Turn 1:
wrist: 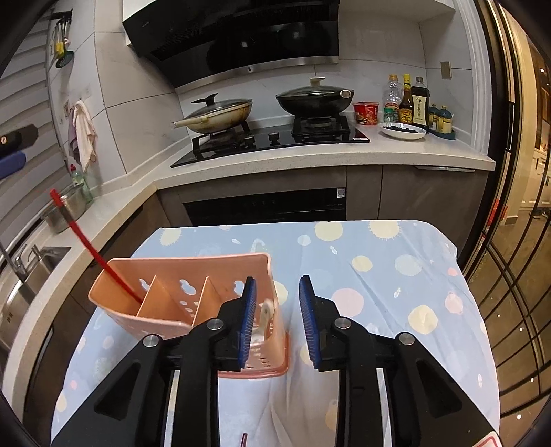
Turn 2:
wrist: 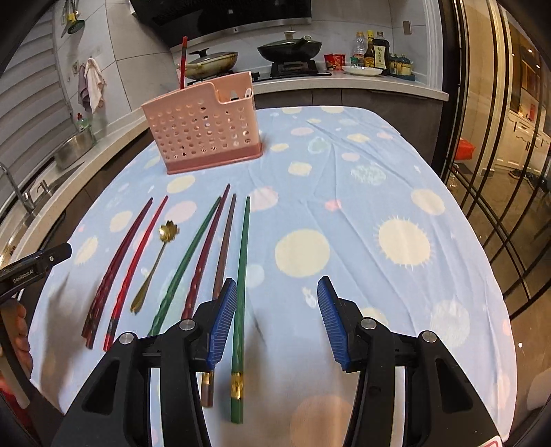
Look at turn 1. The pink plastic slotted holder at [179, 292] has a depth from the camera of 206 millimetres.
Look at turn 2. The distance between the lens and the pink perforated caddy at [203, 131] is 299 millimetres.
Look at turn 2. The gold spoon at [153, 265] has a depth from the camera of 211 millimetres.
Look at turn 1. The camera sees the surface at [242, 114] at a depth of 795 millimetres.
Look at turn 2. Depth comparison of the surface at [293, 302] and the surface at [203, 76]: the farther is the surface at [203, 76].
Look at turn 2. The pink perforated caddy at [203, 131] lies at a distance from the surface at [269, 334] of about 302 millimetres.
